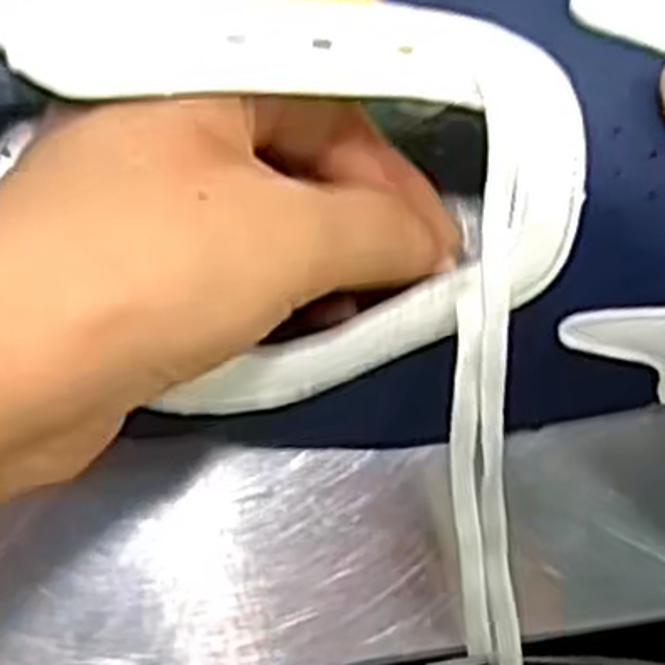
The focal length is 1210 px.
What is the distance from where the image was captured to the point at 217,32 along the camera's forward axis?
8.89 inches

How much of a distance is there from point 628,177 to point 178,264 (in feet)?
0.327

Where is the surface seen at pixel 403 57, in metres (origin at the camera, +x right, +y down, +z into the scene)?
(0.014, -0.053, 0.239)

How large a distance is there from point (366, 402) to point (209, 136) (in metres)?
0.083

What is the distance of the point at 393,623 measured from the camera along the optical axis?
0.366 meters

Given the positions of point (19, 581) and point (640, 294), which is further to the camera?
point (19, 581)

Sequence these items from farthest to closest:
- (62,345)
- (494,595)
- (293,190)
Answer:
(494,595), (293,190), (62,345)

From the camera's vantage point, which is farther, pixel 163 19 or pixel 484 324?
pixel 484 324

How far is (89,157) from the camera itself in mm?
210

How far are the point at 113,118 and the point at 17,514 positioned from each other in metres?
0.141

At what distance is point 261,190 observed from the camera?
0.216m

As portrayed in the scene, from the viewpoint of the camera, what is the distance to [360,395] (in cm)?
27.7

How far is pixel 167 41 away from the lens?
223 millimetres

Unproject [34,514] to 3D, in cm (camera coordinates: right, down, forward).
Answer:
(-8.0, 4.9, 32.0)

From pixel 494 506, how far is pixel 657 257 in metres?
0.070

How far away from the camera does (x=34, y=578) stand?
321mm

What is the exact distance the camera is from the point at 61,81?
216 mm

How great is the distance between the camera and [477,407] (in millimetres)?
273

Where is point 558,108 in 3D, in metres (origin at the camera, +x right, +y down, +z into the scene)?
(0.045, -0.044, 0.246)

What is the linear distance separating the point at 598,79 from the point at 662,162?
21 mm

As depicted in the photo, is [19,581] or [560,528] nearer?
[19,581]

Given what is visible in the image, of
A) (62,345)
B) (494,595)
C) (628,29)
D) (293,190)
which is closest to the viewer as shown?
(62,345)

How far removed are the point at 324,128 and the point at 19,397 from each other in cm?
10.4
